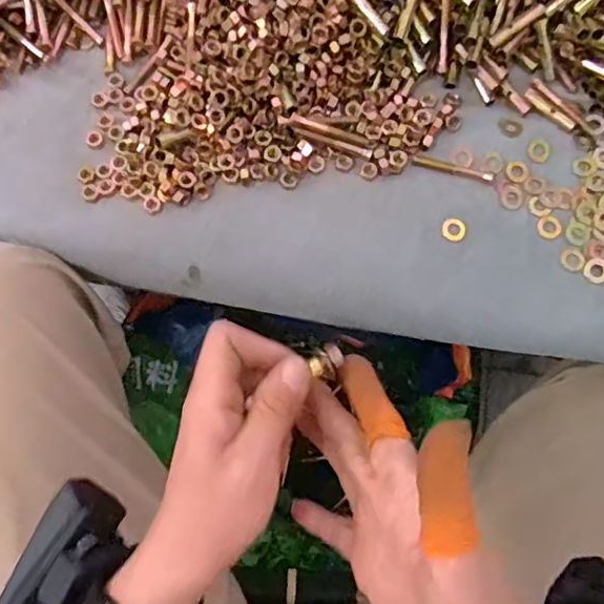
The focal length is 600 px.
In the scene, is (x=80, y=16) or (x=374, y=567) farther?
(x=80, y=16)

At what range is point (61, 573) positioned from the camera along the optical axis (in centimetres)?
28.1

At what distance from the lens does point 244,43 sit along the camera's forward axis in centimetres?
41.7

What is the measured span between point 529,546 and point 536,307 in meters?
0.17

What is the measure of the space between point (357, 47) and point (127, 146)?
0.18 m

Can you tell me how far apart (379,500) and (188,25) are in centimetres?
35.3

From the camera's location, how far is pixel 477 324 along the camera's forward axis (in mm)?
407

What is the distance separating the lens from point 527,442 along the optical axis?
46.7cm

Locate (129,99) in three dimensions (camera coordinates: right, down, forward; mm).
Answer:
(-127, -149, 442)

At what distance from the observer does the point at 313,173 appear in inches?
16.93

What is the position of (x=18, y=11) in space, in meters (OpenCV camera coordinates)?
(-0.211, -0.216, 0.445)

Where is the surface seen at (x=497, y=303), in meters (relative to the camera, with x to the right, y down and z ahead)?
(0.132, 0.001, 0.410)

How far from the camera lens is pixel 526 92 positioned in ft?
1.44

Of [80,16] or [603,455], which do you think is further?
[80,16]

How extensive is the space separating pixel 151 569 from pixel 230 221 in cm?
23.4

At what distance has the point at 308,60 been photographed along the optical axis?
1.387ft

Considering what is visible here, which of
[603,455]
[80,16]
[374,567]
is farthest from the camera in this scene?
[80,16]

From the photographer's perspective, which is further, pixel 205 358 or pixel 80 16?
pixel 80 16

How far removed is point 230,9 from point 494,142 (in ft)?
0.68

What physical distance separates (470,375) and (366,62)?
290 mm

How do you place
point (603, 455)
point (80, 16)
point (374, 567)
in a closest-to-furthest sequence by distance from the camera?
point (374, 567), point (603, 455), point (80, 16)

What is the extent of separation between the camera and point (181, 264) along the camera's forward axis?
41.7 centimetres

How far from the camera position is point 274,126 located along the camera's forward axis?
1.401 ft
